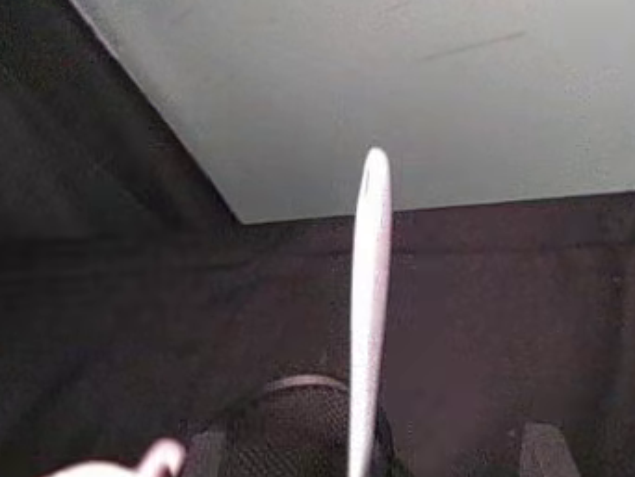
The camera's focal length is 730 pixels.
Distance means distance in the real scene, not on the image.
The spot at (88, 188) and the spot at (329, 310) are 644 mm apart.
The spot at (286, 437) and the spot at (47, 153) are 780 mm apart.
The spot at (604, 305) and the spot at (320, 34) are 530 mm apart.
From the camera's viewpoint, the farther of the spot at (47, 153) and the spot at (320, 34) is the spot at (47, 153).
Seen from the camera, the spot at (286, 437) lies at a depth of 292 mm.
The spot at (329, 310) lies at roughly 462 mm from the camera.
